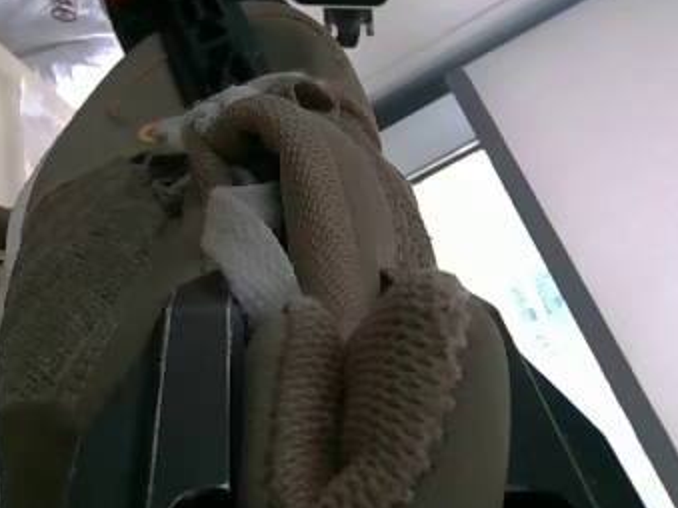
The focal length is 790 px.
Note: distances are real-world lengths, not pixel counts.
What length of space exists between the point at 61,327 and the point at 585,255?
3.377 feet

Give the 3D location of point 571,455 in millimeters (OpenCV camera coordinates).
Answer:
(18, 16, 65)

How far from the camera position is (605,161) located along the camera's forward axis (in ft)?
3.607

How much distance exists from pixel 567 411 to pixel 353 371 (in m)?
0.019

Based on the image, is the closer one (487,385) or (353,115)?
(487,385)

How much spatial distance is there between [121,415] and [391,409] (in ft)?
0.076

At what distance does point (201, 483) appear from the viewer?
5.9cm

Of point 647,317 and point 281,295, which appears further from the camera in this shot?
point 647,317

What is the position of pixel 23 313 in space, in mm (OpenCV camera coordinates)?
(-51, 9, 122)

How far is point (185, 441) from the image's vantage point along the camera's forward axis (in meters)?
0.062

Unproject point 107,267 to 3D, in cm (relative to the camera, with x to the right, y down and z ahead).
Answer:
(-3.7, 0.2, 12.2)

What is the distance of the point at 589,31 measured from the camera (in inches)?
45.53

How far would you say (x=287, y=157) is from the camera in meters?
0.099

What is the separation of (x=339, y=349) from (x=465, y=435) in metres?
0.015

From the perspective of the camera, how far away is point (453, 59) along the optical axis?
1.245 m

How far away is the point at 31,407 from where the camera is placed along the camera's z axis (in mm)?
99

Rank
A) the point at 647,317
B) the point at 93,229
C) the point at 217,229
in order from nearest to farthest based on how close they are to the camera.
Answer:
the point at 217,229 → the point at 93,229 → the point at 647,317

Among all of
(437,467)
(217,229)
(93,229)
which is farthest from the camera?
(93,229)

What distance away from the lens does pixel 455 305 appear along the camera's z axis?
0.067m

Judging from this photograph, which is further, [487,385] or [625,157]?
[625,157]

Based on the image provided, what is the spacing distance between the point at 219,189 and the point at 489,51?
1.196 metres

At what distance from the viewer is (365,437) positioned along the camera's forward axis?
0.063 meters
